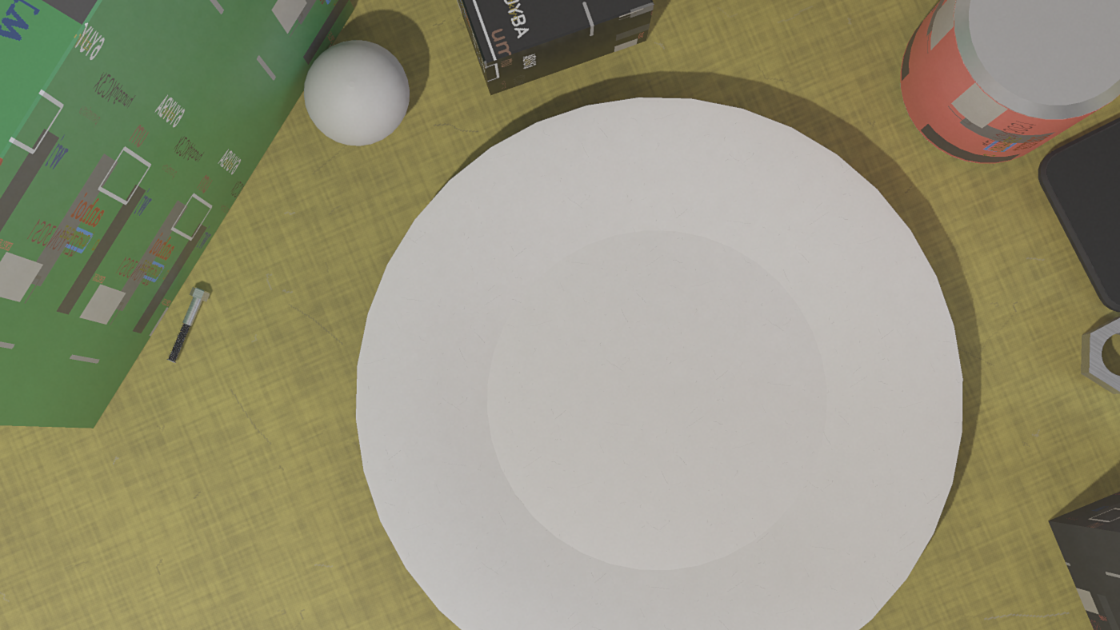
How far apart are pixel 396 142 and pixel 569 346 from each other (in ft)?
0.341

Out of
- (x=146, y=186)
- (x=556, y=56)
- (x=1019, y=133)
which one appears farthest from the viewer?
(x=556, y=56)

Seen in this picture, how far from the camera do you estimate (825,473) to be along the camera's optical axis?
0.817 meters

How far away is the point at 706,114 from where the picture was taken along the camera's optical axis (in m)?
0.808

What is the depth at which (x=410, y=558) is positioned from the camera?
797 millimetres

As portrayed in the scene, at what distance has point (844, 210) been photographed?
0.810 metres

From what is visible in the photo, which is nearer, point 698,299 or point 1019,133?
point 1019,133

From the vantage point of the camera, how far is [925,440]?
80.4cm

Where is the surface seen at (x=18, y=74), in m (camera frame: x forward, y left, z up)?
(0.536, 0.136, 0.060)

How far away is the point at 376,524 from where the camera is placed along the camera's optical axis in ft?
2.695

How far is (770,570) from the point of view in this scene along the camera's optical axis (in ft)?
2.664

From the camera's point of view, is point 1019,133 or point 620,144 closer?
point 1019,133

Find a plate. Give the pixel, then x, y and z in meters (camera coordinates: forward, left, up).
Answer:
(659, 381), at (0.821, -0.038, -0.026)

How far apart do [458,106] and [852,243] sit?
0.161 meters

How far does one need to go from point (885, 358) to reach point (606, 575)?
0.134 meters

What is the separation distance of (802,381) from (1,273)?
0.340 meters

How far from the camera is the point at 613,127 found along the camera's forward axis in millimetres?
810

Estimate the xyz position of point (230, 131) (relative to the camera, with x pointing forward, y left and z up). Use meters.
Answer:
(0.754, 0.116, 0.065)
